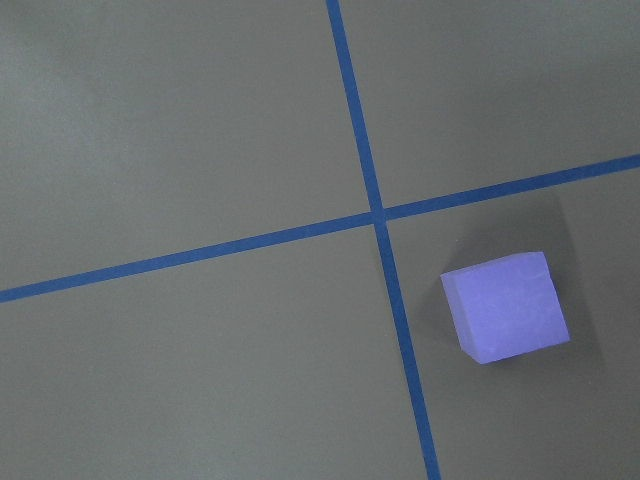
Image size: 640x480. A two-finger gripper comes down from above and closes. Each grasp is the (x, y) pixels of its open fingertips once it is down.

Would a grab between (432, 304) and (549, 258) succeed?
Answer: Yes

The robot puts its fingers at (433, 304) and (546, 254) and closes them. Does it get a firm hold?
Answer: Yes

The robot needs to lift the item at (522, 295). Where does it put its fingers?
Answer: [[440, 319], [558, 294]]

